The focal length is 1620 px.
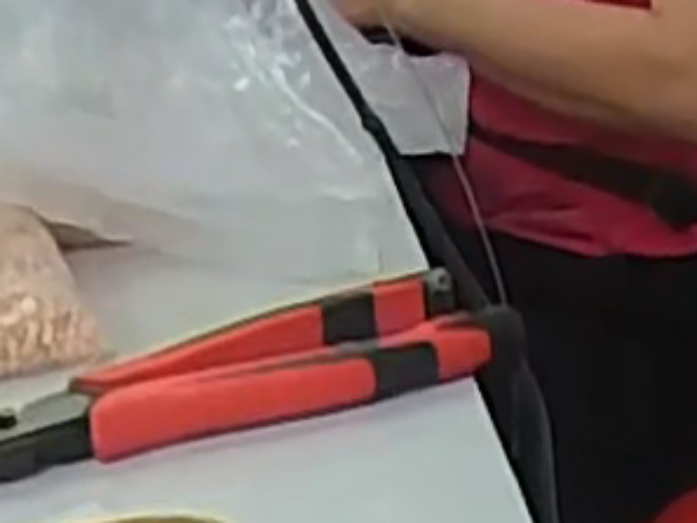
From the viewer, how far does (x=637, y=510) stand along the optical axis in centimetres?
115.2

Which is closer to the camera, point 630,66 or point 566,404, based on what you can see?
point 630,66

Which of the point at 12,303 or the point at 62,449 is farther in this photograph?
the point at 12,303

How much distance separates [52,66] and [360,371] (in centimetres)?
22.8

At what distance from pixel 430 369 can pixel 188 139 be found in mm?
159

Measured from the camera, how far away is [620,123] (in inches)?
37.77

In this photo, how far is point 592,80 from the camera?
947mm

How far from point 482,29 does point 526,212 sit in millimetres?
146

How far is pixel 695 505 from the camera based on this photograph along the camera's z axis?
1.093 metres

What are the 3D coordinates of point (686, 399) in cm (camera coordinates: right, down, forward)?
(23.3, 9.6, 110.9)

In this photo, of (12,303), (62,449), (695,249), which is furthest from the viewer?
(695,249)

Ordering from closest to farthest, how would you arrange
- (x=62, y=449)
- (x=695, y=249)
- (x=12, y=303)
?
1. (x=62, y=449)
2. (x=12, y=303)
3. (x=695, y=249)

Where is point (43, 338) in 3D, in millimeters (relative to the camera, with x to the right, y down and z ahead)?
(-105, 27, 578)

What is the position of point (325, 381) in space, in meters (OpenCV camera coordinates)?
(-0.007, 0.038, 0.518)

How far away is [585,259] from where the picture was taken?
3.357 ft

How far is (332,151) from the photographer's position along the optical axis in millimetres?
606

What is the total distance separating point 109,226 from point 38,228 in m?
0.028

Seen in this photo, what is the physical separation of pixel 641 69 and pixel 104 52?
374 millimetres

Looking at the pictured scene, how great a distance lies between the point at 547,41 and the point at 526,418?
1.435 feet

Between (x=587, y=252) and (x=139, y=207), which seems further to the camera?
(x=587, y=252)

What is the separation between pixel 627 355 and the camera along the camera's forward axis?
1081mm

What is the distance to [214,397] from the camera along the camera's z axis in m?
0.513

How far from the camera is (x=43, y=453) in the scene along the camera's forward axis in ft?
1.639
